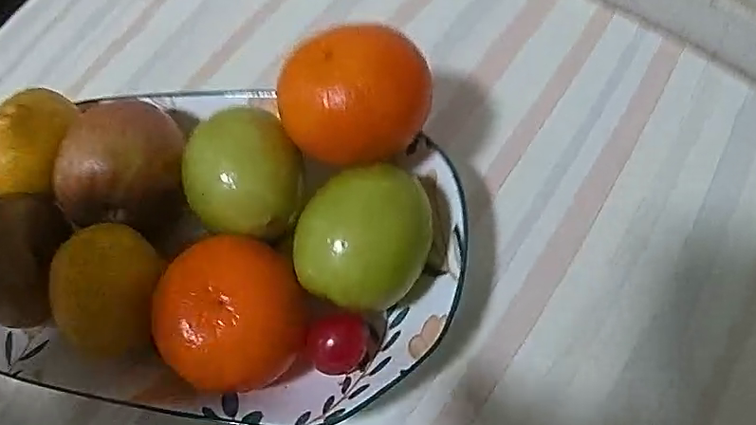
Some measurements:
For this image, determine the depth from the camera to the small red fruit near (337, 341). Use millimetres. 227
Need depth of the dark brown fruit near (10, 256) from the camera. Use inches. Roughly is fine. 9
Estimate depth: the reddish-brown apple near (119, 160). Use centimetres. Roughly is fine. 23
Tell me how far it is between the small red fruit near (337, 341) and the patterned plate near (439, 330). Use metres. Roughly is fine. 0.04
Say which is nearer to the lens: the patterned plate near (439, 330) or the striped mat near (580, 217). patterned plate
